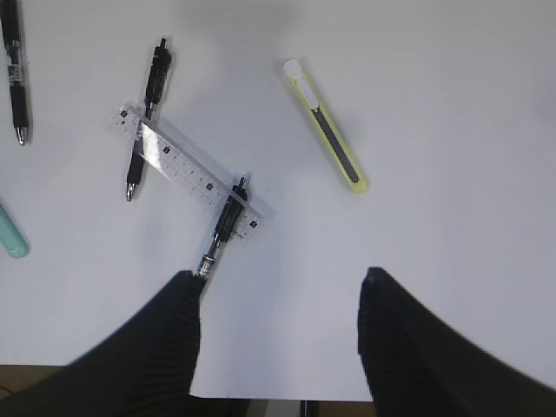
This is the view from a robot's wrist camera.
Quick one: fingertip distance to the slim yellow-green utility knife at column 333, row 139? Answer in cm.
Answer:
25.3
How far does the TCP still need to travel forward to reach the level of the pen at column 18, row 109? Answer in cm.
Answer:
29.0
how far is the ruler at column 168, row 158 in front of gripper along the direction its pointing
Answer in cm.
Answer:
25.1
